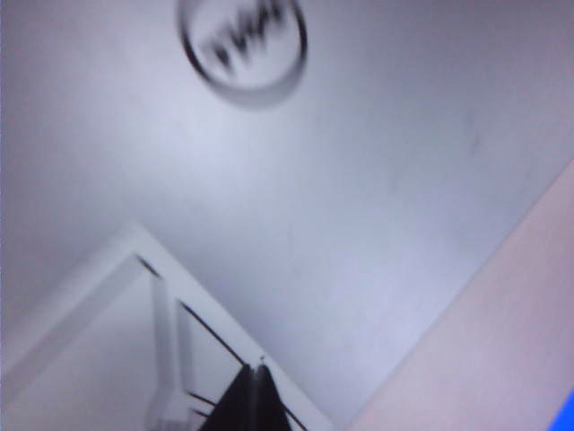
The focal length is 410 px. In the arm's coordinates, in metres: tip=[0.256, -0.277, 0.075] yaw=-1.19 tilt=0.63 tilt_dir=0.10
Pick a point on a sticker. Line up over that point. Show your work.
Sticker: pixel (244, 45)
Going straight down, the gripper lands at: (242, 346)
Offset right in the image ≈ -0.004 m
Offset up in the image ≈ 0.090 m
Image right, in the arm's axes = (cos(yaw), sin(yaw)) = (cos(-1.19), sin(-1.19)) = (0.372, -0.928)
Image up, in the arm's axes = (-sin(yaw), cos(yaw)) = (0.928, 0.372)
Move = offset right × image right + offset up × image up = -0.004 × (0.372, -0.928) + 0.090 × (0.928, 0.372) = (0.082, 0.037) m
Target = tip + move = (0.256, -0.277) + (0.082, 0.037) = (0.338, -0.240) m
Length of the move = √(0.082² + 0.037²) = 0.090 m
Lined up before moving (within 0.02 m)? 0.090 ≥ 0.02, so no
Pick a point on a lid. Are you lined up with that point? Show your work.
Lid: pixel (360, 180)
Going straight down, the gripper lands at: (242, 346)
Offset right in the image ≈ 0.036 m
Offset up in the image ≈ 0.055 m
Image right, in the arm's axes = (cos(yaw), sin(yaw)) = (cos(-1.19), sin(-1.19)) = (0.372, -0.928)
Image up, in the arm's axes = (-sin(yaw), cos(yaw)) = (0.928, 0.372)
Move = offset right × image right + offset up × image up = 0.036 × (0.372, -0.928) + 0.055 × (0.928, 0.372) = (0.064, -0.013) m
Target = tip + move = (0.256, -0.277) + (0.064, -0.013) = (0.320, -0.290) m
Length of the move = √(0.064² + (-0.013)²) = 0.065 m
Lined up (within 0.02 m)? 0.065 ≥ 0.02, so no
